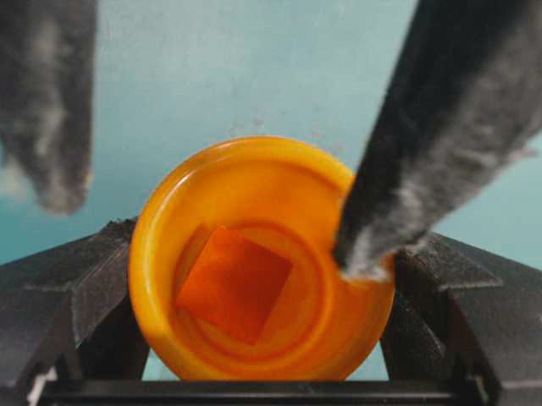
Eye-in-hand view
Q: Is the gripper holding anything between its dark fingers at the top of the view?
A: No, the upper fingers are open with nothing gripped between them.
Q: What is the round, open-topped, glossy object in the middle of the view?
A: An orange cup or bowl
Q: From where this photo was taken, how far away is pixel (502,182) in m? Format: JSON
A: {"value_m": 0.231}
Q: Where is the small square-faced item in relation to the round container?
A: The orange block is inside the orange cup.
